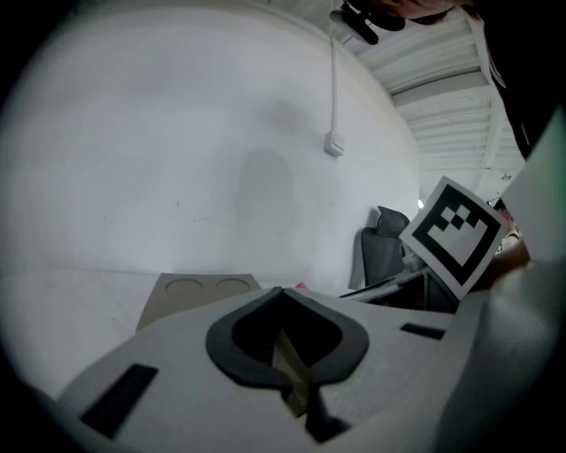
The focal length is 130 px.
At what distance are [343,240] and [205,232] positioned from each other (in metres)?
0.62

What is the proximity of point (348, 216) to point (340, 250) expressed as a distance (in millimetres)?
186

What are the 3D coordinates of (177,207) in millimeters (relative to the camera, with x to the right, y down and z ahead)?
(-309, -50, 324)

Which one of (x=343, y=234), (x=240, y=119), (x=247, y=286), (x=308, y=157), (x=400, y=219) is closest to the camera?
(x=247, y=286)

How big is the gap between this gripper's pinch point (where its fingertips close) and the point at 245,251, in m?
0.35

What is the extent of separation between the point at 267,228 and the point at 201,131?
0.39m

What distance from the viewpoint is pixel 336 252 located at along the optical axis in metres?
0.64

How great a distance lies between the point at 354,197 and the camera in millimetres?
666

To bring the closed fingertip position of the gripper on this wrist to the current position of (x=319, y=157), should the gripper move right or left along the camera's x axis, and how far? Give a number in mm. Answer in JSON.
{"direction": "right", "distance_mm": 145}

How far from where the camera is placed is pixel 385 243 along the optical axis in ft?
2.38

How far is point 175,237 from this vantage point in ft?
1.08

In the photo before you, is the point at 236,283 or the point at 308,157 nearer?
the point at 236,283

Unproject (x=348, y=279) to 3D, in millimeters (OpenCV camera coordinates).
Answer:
(385, 330, 729)

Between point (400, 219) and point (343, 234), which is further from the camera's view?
point (400, 219)

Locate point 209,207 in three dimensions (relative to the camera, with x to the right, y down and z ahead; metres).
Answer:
(-0.225, -0.052, 0.367)

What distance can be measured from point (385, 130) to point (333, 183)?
0.92 metres

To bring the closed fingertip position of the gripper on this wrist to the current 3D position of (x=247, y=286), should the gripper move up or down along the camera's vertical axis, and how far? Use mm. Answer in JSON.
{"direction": "down", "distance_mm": 100}

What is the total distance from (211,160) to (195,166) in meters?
0.05

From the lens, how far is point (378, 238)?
2.301 ft

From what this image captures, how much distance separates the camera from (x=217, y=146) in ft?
1.16

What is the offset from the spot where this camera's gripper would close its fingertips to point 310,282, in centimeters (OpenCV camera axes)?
(11.5, 21.6, 47.3)

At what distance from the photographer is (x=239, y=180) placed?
0.40 metres

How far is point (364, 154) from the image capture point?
2.261ft

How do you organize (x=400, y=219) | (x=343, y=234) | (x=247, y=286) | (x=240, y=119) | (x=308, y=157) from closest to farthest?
(x=247, y=286) → (x=240, y=119) → (x=308, y=157) → (x=343, y=234) → (x=400, y=219)

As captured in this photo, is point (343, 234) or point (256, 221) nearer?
point (256, 221)

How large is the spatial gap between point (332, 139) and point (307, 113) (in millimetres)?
162

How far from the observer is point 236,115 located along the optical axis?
36.1 centimetres
